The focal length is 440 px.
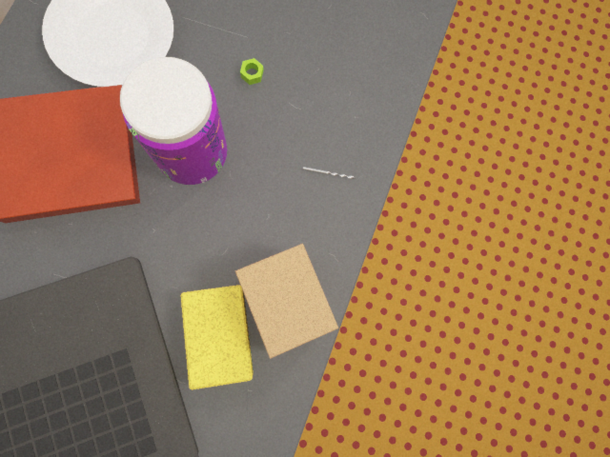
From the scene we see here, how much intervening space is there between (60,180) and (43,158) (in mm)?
32

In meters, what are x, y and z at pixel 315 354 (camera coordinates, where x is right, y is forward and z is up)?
(0.011, 0.506, -0.144)

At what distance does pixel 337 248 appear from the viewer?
53.0 cm

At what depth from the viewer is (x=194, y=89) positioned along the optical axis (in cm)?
40.0

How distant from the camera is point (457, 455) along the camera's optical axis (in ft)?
4.478

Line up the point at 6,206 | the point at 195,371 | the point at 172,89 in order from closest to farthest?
the point at 172,89 → the point at 195,371 → the point at 6,206

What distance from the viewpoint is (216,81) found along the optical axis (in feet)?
1.820

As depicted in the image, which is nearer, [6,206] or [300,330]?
[300,330]

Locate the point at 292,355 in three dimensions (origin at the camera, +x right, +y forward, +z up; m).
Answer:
(-0.015, 0.503, -0.144)

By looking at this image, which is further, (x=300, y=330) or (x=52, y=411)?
(x=52, y=411)

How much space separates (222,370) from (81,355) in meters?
0.154

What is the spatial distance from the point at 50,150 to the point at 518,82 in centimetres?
160.3

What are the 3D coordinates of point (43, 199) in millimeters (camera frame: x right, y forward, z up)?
(-288, 489, 32)

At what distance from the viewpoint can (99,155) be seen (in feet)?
1.650

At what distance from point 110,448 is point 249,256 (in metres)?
0.245

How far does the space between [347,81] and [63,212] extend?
0.375 meters

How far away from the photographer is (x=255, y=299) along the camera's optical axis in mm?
422

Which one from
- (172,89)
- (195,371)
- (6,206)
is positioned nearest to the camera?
(172,89)

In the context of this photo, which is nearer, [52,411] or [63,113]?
[52,411]

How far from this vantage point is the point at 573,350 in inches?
57.27

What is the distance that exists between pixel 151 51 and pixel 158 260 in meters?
0.256

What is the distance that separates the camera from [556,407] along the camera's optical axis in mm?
1417

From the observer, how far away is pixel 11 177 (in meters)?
0.490
